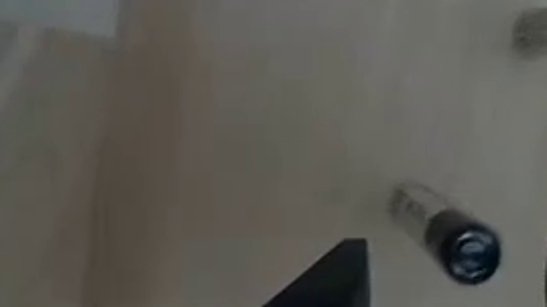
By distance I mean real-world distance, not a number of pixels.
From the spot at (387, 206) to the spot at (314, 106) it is 0.027 m.
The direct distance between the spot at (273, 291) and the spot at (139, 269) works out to 0.028 m.
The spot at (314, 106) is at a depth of 0.141 m.
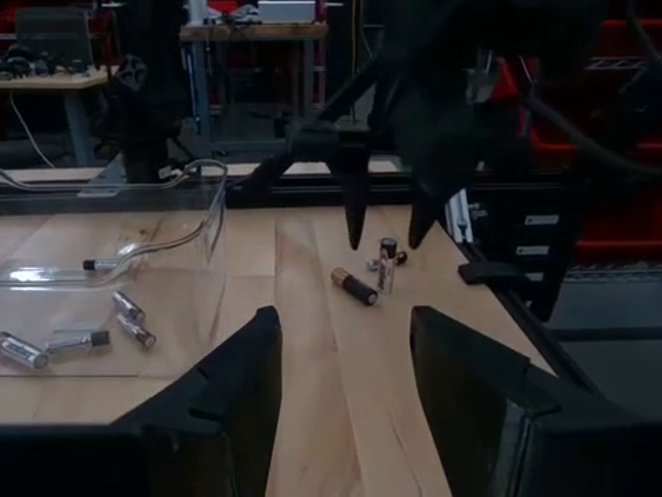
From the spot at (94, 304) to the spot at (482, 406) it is 0.379 m.
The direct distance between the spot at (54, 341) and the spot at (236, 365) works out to 0.327 m.
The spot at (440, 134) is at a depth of 0.273 m.
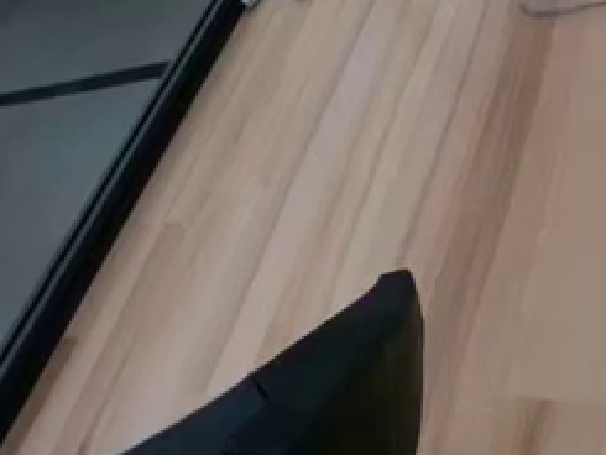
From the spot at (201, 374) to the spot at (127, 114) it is 2.291 m.
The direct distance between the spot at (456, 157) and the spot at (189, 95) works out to 0.253 m.
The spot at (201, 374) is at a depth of 0.428 m.
